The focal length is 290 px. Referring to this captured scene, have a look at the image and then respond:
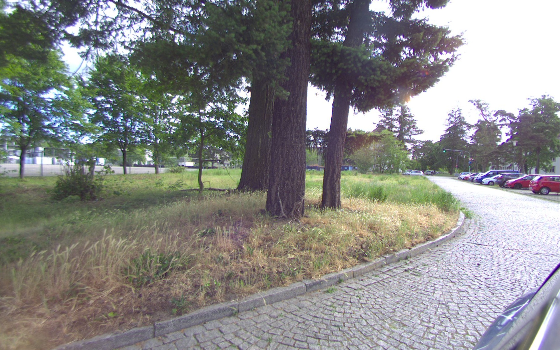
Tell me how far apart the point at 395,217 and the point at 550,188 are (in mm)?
22831

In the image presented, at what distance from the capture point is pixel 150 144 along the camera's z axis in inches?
988

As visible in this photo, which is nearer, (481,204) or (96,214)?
(96,214)

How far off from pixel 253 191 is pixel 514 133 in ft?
219

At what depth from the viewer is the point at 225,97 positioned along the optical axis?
13.7 feet

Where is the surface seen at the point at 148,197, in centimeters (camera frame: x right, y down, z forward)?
(-378, 72, 857)

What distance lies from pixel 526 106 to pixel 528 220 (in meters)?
75.3

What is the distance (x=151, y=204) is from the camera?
25.5 feet

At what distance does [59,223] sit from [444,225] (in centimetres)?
858

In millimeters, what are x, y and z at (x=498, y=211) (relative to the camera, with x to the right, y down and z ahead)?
(8701, 1490, 11353)

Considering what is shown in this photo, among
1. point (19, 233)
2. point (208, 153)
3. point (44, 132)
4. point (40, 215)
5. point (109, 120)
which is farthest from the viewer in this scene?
point (109, 120)

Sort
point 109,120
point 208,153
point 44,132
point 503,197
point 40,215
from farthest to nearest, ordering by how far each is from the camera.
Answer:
point 109,120, point 44,132, point 503,197, point 208,153, point 40,215

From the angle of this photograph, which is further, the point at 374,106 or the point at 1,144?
the point at 1,144

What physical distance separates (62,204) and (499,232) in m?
11.0

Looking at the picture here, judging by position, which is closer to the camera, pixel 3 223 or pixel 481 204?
pixel 3 223

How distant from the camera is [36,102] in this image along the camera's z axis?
1726cm

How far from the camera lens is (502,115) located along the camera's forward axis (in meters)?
58.0

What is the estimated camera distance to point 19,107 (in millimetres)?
17538

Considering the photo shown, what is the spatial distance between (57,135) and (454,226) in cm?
2431

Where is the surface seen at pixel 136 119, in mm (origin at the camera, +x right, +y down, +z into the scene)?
(-12589, -4531, 26091)

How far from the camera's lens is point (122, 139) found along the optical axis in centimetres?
2231

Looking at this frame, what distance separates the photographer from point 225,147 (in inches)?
448

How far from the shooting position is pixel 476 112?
72.9 m
